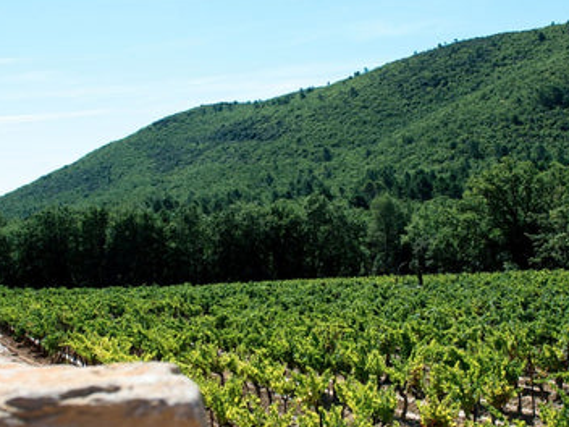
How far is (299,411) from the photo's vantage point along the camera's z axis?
18741 mm

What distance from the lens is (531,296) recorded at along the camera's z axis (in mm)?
37343

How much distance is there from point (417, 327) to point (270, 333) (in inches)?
219

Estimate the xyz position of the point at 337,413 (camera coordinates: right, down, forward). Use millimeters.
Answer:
(971, 3683, 12402)

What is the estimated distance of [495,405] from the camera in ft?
48.1

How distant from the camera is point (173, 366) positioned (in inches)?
114

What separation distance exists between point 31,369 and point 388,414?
11496 mm

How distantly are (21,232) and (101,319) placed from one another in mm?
49773

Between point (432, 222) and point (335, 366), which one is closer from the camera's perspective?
point (335, 366)

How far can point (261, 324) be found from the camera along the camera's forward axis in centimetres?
2890

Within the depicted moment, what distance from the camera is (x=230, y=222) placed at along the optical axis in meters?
76.7

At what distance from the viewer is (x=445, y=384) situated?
15.2m

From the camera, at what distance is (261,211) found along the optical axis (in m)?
77.8

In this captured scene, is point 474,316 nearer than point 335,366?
No

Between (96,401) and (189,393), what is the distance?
349 millimetres

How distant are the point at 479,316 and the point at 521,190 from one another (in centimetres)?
4322

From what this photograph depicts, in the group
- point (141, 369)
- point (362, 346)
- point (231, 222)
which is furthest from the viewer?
point (231, 222)

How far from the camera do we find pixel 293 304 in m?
39.2

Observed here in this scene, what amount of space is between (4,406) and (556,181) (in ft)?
248

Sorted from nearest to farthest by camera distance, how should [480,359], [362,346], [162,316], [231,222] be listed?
[480,359] → [362,346] → [162,316] → [231,222]

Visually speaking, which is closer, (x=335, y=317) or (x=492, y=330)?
(x=492, y=330)

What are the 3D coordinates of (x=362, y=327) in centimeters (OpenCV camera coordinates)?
(319, 464, 2728)

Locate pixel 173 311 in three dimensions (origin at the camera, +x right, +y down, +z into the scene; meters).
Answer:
(-6.56, 5.82, 40.18)
